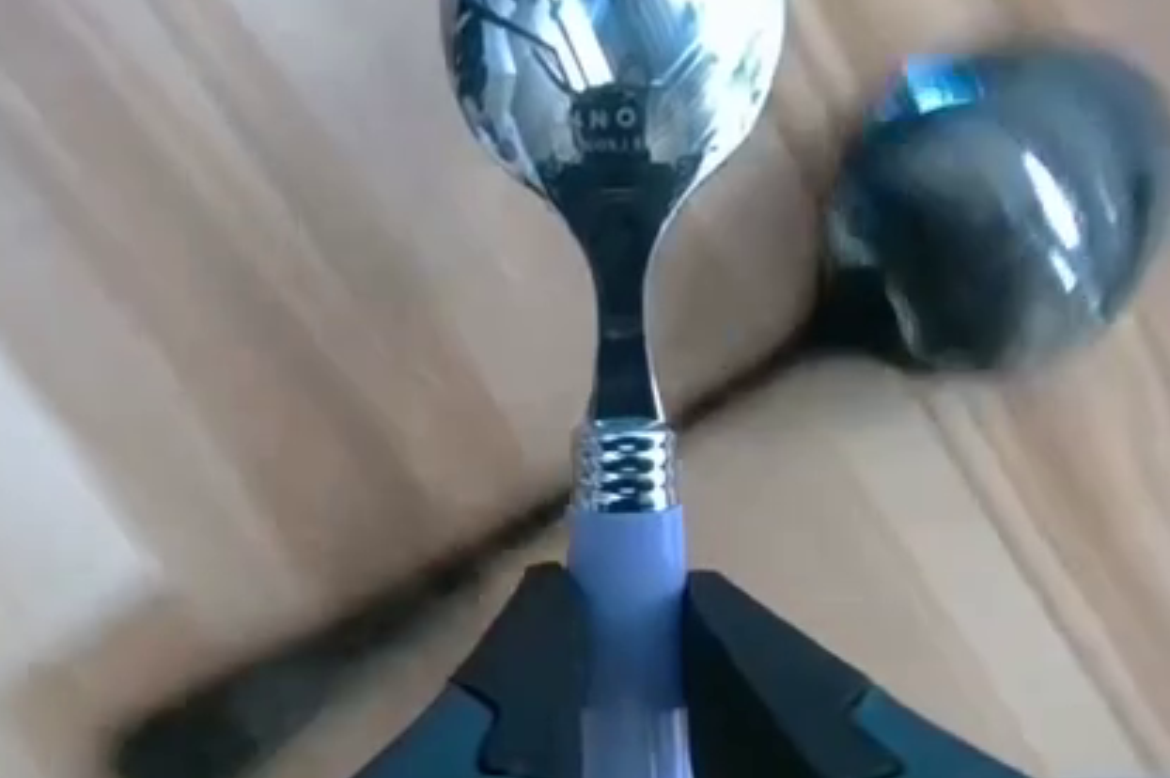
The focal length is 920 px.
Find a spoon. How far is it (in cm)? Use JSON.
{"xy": [1007, 193], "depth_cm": 11.7}
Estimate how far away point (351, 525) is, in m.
0.130
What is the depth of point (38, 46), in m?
0.122
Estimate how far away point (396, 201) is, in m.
0.124
